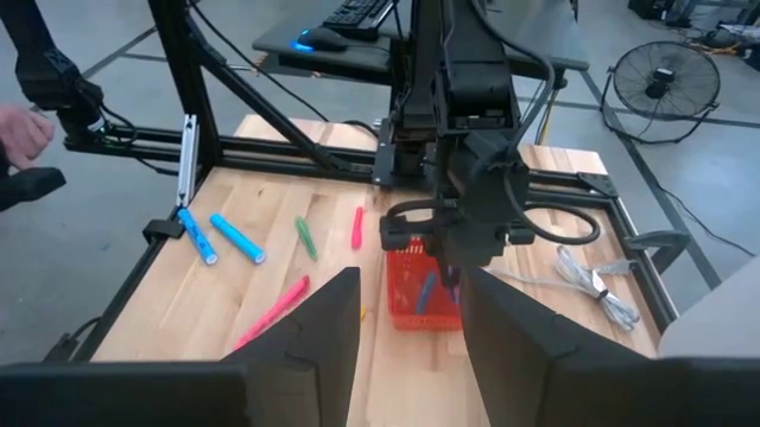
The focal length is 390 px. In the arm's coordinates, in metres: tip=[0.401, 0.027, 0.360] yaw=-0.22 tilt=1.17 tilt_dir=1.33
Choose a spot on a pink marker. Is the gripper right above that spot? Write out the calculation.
Pink marker: pixel (280, 303)
Going straight down, the gripper lands: below the picture
Offset right in the picture ≈ -0.120 m
Offset up in the picture ≈ 0.229 m
Picture right, in the arm's axes = (cos(yaw), sin(yaw)) = (cos(-0.22), sin(-0.22)) = (0.976, -0.218)
Picture up, in the arm's axes = (-sin(yaw), cos(yaw)) = (0.218, 0.976)
Move = offset right · picture right + offset up · picture up = -0.120 · (0.976, -0.218) + 0.229 · (0.218, 0.976) = (-0.067, 0.250) m
Target = tip + move = (0.401, 0.027) + (-0.067, 0.250) = (0.334, 0.277) m
Length of the move = √((-0.067)² + 0.250²) = 0.259 m
Lined up (within 0.02 m)? 0.259 ≥ 0.02, so no
